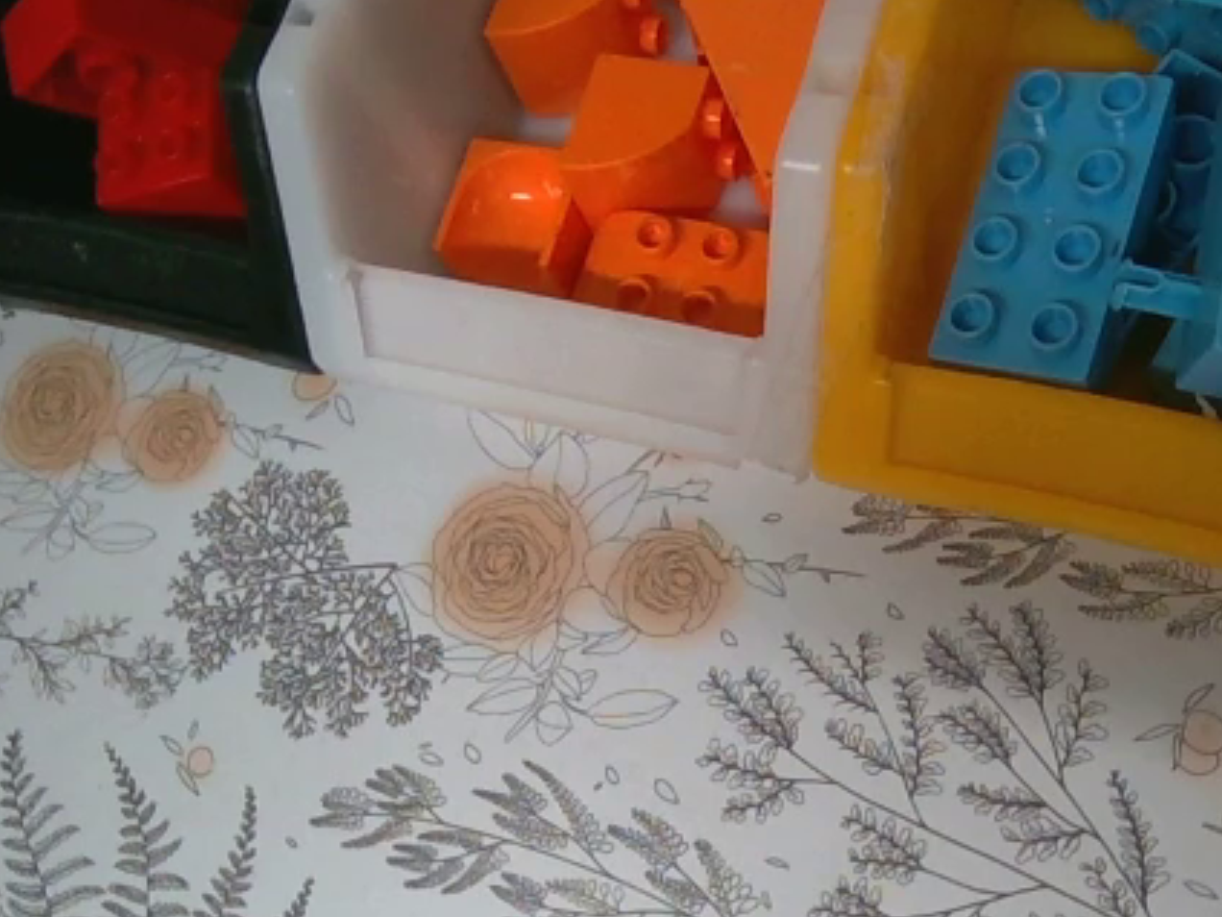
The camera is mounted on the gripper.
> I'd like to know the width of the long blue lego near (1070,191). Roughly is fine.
Somewhere near 3 cm.
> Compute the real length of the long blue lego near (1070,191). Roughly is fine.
Around 6 cm, longest side.
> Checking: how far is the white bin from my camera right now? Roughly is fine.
About 24 cm.
